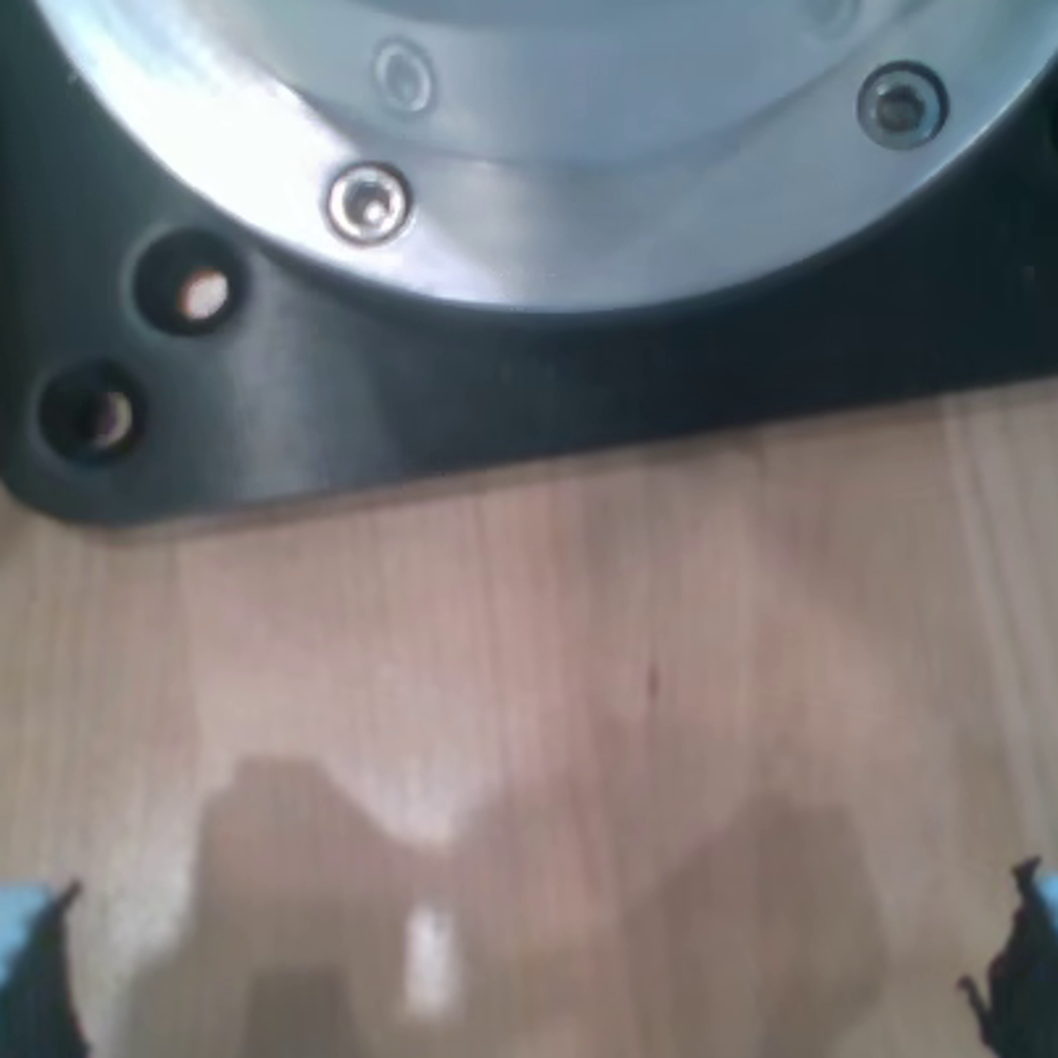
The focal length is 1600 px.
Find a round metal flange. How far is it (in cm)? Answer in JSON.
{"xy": [619, 114], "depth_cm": 12.2}
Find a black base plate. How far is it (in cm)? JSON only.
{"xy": [1035, 267], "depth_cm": 16.4}
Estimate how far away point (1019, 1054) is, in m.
0.125
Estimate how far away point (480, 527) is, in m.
0.173
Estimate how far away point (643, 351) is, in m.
0.157
